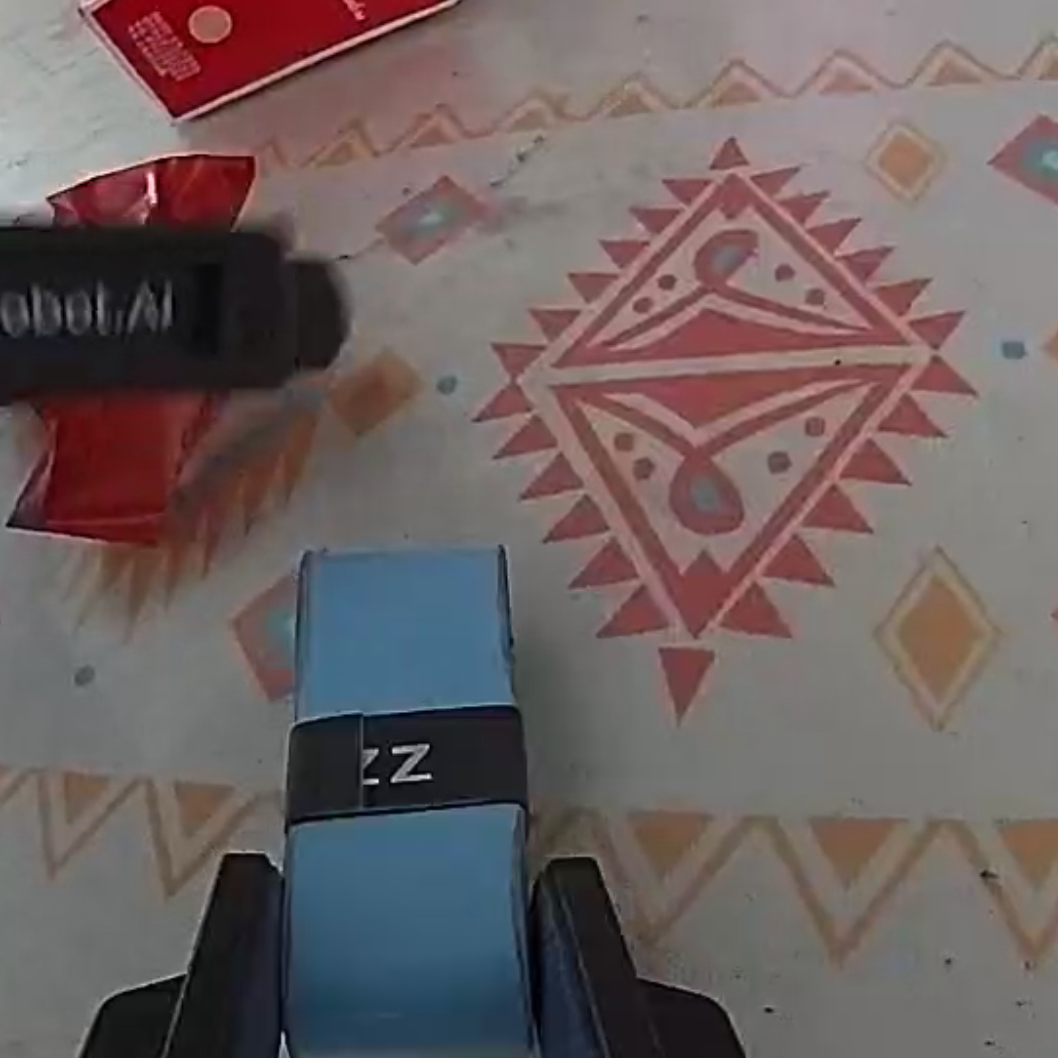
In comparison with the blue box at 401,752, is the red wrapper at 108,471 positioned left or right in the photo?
Left
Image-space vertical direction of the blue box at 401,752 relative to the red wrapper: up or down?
Down
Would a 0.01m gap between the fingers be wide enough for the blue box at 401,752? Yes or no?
No
